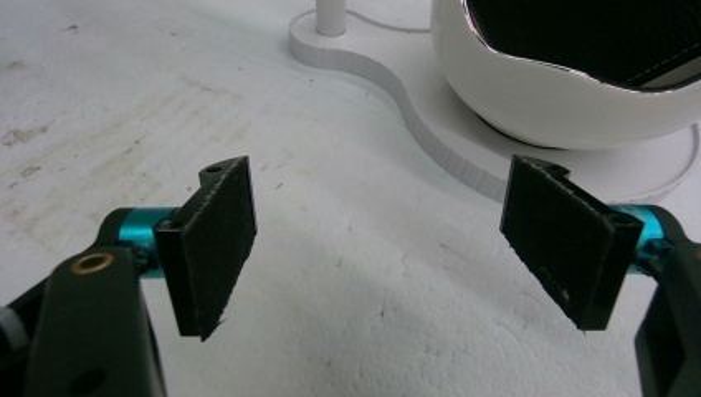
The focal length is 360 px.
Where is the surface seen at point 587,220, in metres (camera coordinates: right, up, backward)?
(0.052, -0.005, -0.078)

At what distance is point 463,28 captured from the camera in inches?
5.75

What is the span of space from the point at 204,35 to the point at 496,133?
215 millimetres

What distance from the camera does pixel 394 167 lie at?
19.0 cm

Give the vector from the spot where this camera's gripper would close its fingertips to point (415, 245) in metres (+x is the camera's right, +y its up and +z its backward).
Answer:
(0.021, -0.015, -0.050)

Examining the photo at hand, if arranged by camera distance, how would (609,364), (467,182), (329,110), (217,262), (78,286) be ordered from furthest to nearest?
1. (329,110)
2. (467,182)
3. (609,364)
4. (217,262)
5. (78,286)

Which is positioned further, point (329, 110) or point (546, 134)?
point (329, 110)

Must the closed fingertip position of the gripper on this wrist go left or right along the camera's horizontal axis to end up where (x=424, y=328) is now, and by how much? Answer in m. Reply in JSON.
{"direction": "right", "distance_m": 0.020}

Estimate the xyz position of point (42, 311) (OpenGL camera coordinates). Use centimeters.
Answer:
(-4.7, -1.7, -5.4)

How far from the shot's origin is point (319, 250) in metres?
0.160

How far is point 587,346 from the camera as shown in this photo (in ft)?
0.454

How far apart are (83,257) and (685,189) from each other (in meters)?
0.258

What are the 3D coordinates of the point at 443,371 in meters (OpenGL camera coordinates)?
(0.035, -0.064, -0.132)

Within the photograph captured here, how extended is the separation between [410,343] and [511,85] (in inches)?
4.24

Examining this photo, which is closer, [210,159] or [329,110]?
[210,159]

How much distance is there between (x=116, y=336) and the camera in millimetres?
50

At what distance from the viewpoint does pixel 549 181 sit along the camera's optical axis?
0.298 feet

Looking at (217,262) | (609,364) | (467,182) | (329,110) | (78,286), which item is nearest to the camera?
(78,286)

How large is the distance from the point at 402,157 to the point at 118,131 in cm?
15.9

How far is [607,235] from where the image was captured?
72 mm

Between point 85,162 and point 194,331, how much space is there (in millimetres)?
159

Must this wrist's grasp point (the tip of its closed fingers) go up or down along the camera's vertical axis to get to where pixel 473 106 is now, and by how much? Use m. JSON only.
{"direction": "up", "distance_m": 0.050}

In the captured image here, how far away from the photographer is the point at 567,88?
12.9 centimetres

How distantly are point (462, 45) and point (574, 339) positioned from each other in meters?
0.127

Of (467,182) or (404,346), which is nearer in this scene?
(404,346)

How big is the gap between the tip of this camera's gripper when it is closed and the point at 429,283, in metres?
0.055

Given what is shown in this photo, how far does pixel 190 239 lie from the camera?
2.83 inches
